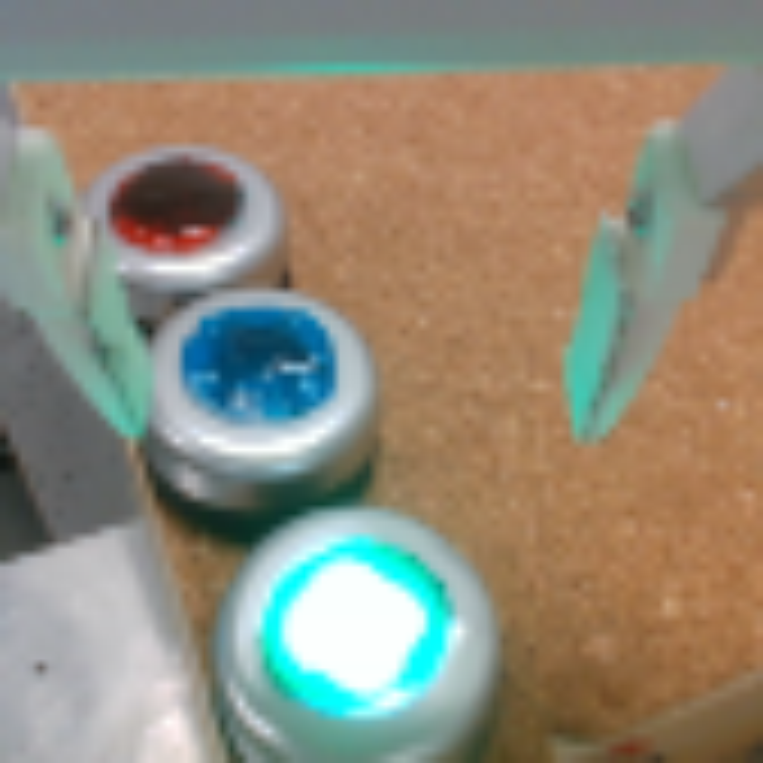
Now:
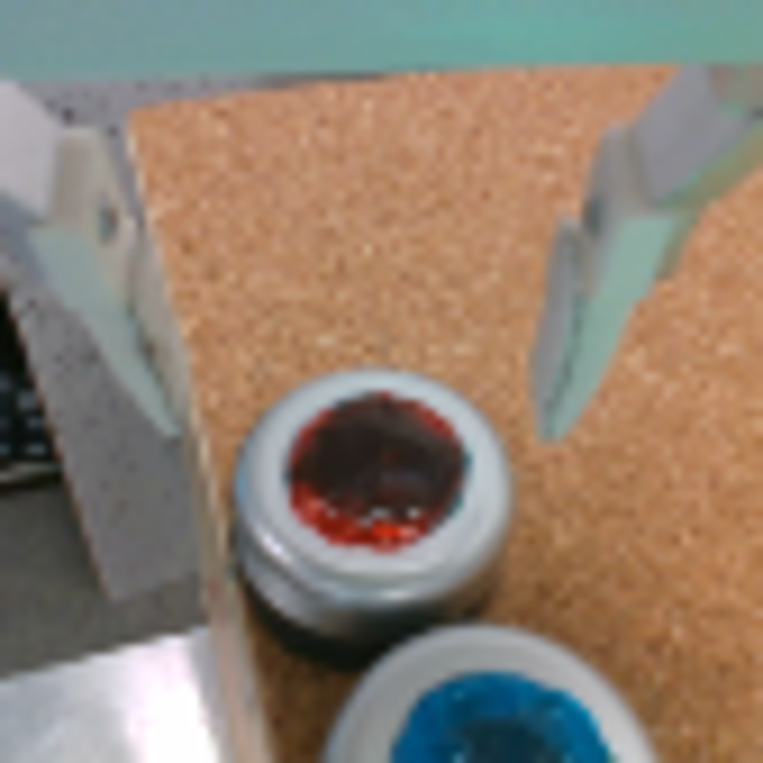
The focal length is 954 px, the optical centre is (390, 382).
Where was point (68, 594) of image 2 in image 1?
hidden
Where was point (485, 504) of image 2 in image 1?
[259, 221]
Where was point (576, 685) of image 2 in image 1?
[314, 314]
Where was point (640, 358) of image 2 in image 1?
[409, 156]
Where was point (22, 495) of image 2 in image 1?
out of view
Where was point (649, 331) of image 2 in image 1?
[418, 137]
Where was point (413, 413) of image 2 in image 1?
[205, 167]
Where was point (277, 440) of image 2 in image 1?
[104, 192]
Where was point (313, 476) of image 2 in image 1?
[129, 209]
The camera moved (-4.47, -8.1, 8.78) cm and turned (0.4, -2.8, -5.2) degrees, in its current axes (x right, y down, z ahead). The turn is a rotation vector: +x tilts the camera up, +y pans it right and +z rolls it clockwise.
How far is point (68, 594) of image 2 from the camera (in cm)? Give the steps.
Match in image 1: hidden, so can't triangulate
Depth ≈ 165.2 cm
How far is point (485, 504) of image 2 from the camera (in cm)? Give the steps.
Match in image 1: (259, 221)
Lens distortion: small
Without the rotation = (259, 221) rotated by (-0.4, 2.8, 5.2) degrees = (321, 220)
Disparity in y = 220 - 504 = -284 px
Pixels from centre = 220 - 382 = -162 px
Depth = (focal length × move down - pixels from centre × move ahead) / disparity = (954 × (-8.1) - (-162) × 8.78) / (-284) = (-7727.4 - (-1422.36)) / (-284) = -6305.04 / (-284) = 22.2 cm
